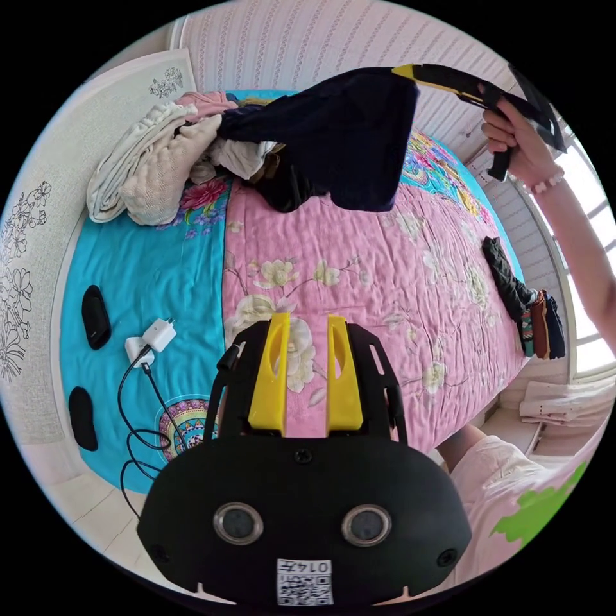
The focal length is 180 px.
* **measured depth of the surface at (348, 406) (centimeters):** 7
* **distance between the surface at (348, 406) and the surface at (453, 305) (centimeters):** 58
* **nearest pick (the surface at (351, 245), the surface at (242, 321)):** surface at (242, 321)
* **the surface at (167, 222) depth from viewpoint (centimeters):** 32
